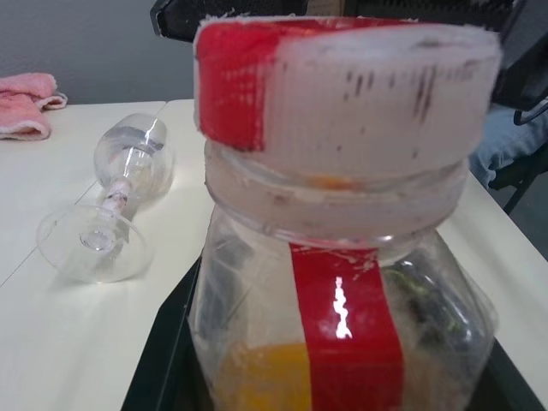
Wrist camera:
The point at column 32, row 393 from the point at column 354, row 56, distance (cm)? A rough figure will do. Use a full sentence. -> In the real scene, the point at column 32, row 393 and the point at column 354, row 56 are separated by 24 centimetres, point to point.
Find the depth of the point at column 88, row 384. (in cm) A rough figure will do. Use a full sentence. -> The point at column 88, row 384 lies at roughly 20 centimetres from the camera.
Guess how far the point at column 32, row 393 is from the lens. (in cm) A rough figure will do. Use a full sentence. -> The estimated depth of the point at column 32, row 393 from the camera is 19 centimetres.
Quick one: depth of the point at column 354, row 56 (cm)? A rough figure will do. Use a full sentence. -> Relative to the camera, the point at column 354, row 56 sits at a depth of 7 centimetres.
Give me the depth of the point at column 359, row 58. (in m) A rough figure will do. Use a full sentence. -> The point at column 359, row 58 lies at roughly 0.07 metres from the camera.
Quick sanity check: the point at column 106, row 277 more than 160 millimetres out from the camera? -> Yes
